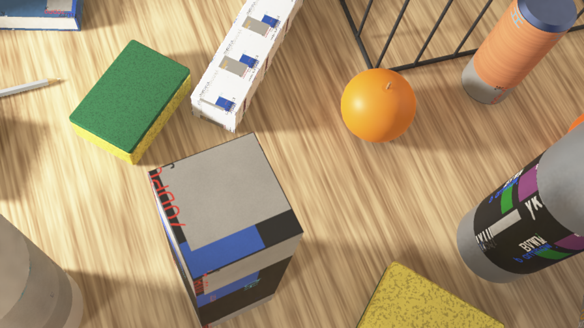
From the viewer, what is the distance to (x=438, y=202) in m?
0.56

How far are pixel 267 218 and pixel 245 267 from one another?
0.04 meters

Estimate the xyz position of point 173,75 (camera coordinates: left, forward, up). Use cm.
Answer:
(11.0, 53.8, 8.3)

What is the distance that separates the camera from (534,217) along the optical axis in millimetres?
415

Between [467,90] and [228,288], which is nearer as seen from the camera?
[228,288]

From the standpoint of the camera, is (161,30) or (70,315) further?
(161,30)

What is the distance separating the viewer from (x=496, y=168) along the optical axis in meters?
0.58

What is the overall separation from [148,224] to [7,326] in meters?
0.18

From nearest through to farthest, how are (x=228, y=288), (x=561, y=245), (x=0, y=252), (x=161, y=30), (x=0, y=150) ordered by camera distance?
(x=0, y=252)
(x=228, y=288)
(x=561, y=245)
(x=0, y=150)
(x=161, y=30)

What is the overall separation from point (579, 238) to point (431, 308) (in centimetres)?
14.0

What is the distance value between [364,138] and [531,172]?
0.17m

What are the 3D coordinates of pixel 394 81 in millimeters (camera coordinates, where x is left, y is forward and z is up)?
(-93, 527, 75)

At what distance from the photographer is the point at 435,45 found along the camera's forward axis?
627mm

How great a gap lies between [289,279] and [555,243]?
21.8 centimetres

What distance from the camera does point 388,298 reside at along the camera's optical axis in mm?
488

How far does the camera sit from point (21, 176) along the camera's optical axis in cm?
51.9

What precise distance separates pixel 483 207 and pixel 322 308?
164mm

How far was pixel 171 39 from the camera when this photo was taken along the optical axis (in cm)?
59.2

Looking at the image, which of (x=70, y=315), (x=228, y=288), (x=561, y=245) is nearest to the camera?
(x=228, y=288)

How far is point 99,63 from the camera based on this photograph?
57.2cm

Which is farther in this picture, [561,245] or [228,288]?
[561,245]

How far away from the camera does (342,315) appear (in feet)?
1.65

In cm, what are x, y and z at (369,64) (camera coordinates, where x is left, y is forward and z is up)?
(-8.0, 60.1, 10.3)
